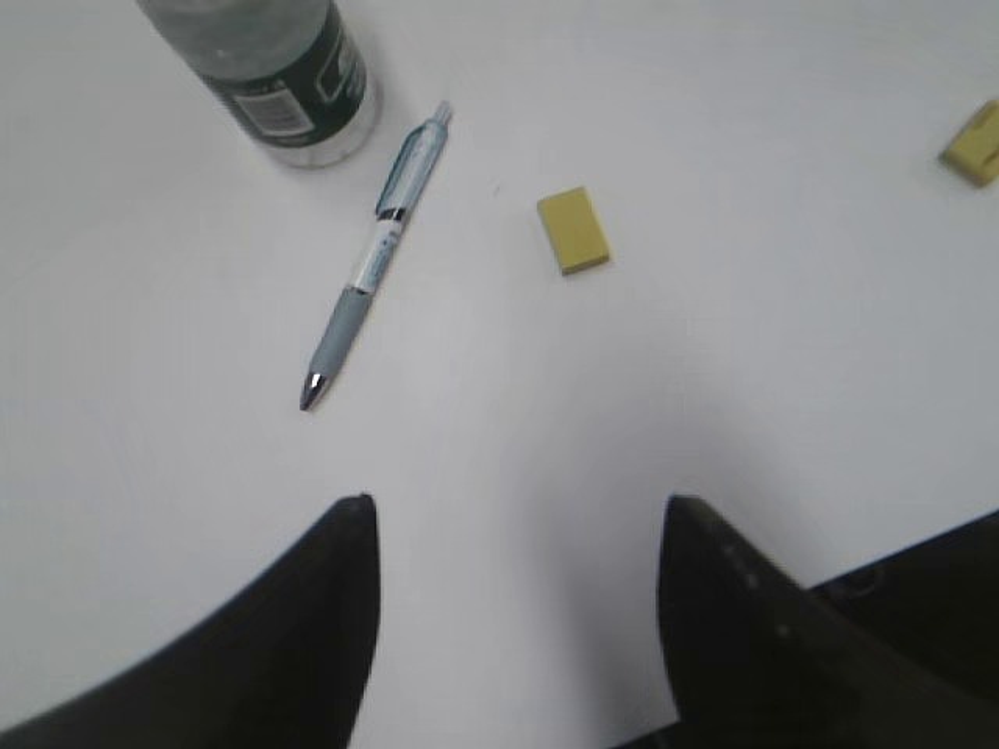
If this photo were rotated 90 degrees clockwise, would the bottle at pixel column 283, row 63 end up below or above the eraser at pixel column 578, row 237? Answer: above
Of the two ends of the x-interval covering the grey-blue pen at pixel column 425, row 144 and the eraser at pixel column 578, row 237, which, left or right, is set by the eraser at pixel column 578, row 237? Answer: right
